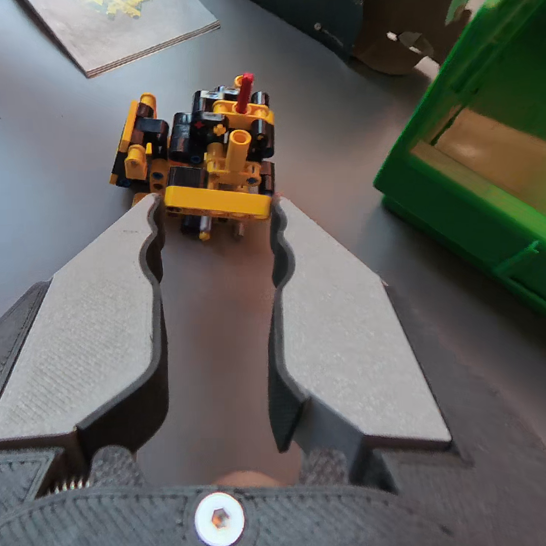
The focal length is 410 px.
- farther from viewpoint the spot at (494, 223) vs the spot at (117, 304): the spot at (494, 223)
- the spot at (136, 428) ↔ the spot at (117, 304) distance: 26 millimetres
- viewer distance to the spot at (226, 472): 153 millimetres
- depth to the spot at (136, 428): 71 millimetres
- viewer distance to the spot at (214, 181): 165 millimetres
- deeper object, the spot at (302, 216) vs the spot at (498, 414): the spot at (302, 216)
